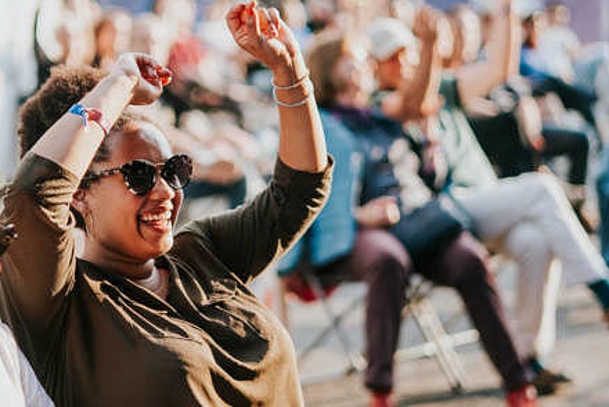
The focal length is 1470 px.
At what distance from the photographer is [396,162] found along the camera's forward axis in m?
6.64

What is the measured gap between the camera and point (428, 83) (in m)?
6.75

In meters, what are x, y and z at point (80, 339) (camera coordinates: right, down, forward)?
(-0.45, 0.27, 2.91)

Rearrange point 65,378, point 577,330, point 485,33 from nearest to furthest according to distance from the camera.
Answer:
point 65,378, point 577,330, point 485,33

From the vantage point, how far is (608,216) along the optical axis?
8.05 metres

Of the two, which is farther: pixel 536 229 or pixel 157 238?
pixel 536 229

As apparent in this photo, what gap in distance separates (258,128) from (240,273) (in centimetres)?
762

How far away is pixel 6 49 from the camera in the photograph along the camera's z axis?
1059cm

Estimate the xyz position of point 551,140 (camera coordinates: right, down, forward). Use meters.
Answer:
(1.85, -0.47, 11.20)

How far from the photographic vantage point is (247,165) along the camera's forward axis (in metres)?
8.09

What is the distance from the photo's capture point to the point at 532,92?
38.8ft

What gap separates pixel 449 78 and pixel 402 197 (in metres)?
0.90

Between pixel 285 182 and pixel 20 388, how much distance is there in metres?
1.04

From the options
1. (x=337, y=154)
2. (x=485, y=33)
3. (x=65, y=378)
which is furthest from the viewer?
(x=485, y=33)

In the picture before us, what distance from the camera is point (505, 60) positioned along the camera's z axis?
747cm

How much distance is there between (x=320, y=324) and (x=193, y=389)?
5286mm

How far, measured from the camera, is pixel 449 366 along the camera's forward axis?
6.83 metres

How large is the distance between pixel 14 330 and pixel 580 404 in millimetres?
4104

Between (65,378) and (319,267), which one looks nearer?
(65,378)

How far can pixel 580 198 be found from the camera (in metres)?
10.7

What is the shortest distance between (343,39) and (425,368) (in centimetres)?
174

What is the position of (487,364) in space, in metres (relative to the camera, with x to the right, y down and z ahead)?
(0.90, 0.79, 7.30)

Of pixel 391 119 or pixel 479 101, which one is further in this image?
pixel 479 101
